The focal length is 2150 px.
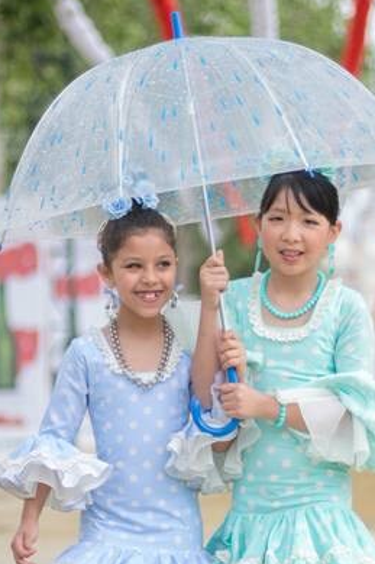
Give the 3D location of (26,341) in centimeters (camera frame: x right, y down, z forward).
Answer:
(-146, 54, 1963)

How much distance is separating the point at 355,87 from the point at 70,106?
0.70m

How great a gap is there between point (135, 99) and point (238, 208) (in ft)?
1.71

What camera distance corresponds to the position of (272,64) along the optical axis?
5.18 metres

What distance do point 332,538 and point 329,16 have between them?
31777 mm

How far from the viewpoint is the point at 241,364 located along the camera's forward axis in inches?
193

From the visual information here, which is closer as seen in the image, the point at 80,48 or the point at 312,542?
the point at 312,542

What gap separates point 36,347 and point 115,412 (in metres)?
14.6

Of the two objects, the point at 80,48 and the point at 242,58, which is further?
the point at 80,48

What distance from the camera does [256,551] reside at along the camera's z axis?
4901mm

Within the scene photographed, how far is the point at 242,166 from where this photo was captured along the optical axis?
5000 millimetres

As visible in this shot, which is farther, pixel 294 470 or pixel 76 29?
pixel 76 29

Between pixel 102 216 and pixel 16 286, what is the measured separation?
1454cm

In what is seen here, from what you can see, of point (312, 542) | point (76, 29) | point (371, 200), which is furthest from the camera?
point (371, 200)

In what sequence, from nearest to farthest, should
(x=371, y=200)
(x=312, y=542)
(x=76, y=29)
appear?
1. (x=312, y=542)
2. (x=76, y=29)
3. (x=371, y=200)

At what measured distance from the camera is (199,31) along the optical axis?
29.4 metres

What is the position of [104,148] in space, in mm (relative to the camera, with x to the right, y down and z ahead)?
(-192, -311, 5024)

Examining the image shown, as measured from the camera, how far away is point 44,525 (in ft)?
47.0

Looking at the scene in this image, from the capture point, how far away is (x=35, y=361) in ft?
64.4

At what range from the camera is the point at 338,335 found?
16.7 feet

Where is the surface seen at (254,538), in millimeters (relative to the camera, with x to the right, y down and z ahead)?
(153, 590, 4956)

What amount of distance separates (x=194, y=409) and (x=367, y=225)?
80.4ft

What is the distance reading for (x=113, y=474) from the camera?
16.5ft
